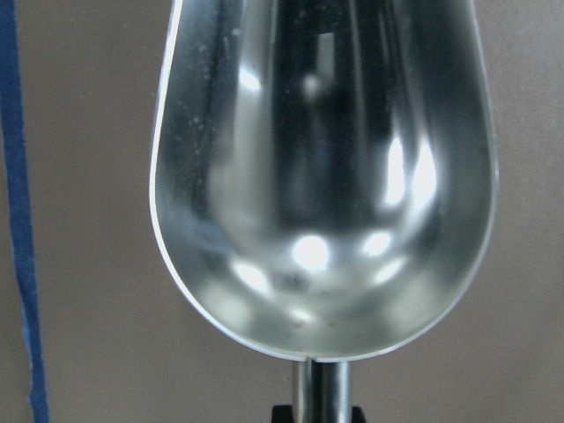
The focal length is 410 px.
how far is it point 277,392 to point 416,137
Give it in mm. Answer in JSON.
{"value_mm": 141}

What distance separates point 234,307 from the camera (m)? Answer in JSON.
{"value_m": 0.124}

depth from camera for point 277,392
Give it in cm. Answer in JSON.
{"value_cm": 20.3}

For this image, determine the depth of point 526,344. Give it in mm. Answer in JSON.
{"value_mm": 202}

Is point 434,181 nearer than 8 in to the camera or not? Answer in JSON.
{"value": true}

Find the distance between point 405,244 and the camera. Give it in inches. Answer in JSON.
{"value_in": 5.4}

